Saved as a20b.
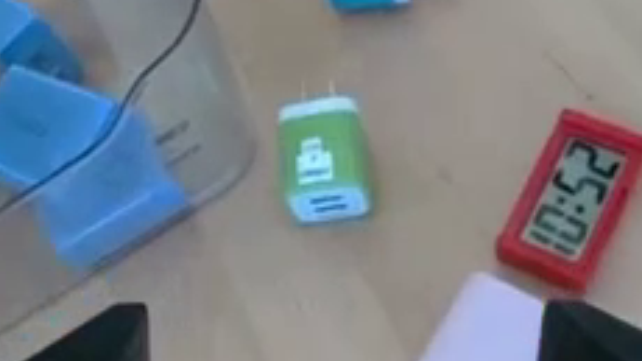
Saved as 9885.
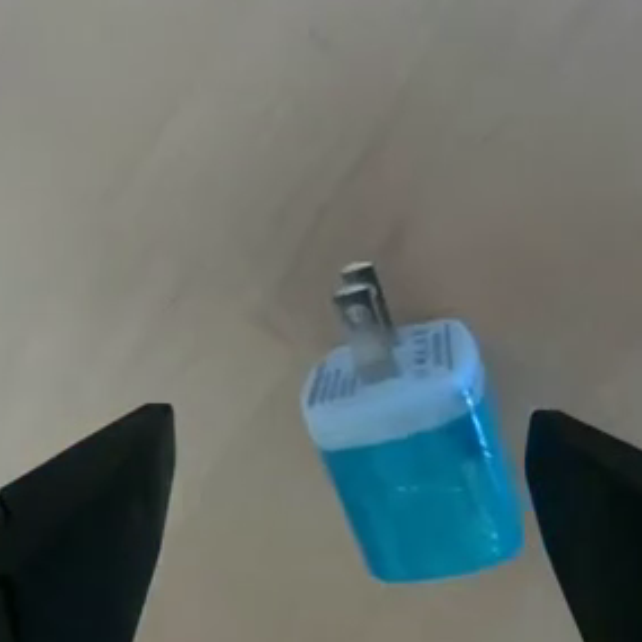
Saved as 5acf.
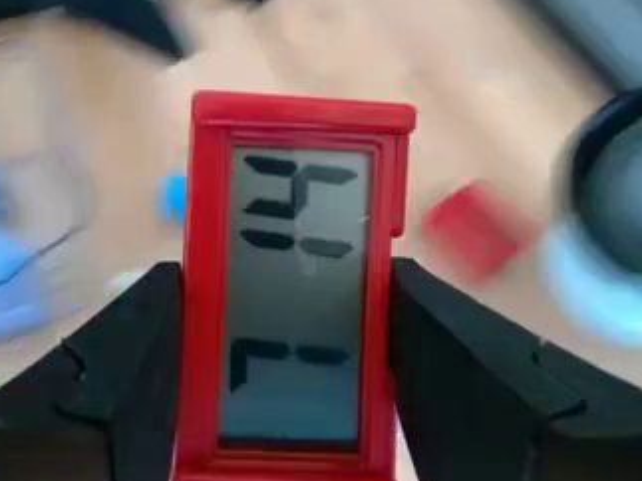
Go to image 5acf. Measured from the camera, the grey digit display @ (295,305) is 9.8 centimetres away.
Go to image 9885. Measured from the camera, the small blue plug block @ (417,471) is 11.4 centimetres away.
